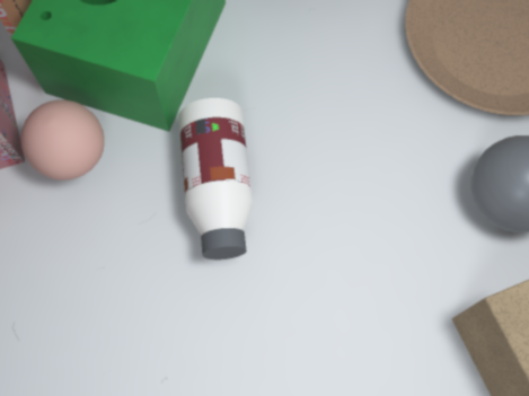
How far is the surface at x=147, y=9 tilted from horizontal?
0 deg.
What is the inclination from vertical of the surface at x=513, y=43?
90 deg.
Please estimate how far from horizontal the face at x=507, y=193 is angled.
51 deg.
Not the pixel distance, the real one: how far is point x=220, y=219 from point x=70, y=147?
0.113 meters.
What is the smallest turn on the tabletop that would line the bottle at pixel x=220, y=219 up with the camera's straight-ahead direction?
8 deg.
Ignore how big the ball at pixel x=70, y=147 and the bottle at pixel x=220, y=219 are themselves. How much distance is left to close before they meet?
0.054 meters.
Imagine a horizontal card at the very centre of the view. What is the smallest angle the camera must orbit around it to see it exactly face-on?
21 deg.
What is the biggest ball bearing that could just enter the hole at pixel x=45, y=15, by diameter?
0.008 meters.
